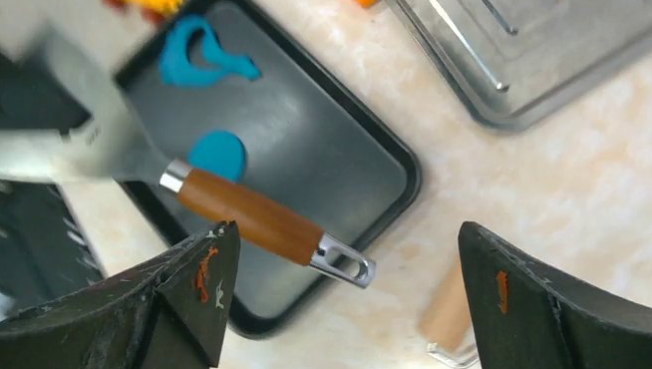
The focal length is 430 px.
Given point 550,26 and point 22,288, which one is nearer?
point 550,26

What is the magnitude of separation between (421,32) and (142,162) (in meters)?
0.324

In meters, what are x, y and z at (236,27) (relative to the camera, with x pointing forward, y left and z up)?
(0.500, 0.102, 0.182)

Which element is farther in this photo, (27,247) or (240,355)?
(27,247)

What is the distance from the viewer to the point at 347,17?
0.471 m

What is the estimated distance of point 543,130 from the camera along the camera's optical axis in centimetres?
40.3

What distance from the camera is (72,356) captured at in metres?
0.066

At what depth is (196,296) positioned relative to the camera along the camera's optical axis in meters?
0.114

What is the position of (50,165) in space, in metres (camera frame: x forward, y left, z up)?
(0.225, 0.138, 0.010)

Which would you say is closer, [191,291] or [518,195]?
[191,291]

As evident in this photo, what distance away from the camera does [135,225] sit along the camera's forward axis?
1.597 feet

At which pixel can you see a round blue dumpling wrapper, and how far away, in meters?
[217,154], 0.473 meters

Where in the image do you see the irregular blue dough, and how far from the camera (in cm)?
(199, 53), 50.4 cm

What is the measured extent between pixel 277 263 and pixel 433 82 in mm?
244

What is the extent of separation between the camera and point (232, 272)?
147mm

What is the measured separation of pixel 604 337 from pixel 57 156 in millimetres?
244

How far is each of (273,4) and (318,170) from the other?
0.671 feet

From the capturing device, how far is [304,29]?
480mm

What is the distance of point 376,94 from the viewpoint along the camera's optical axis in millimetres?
448
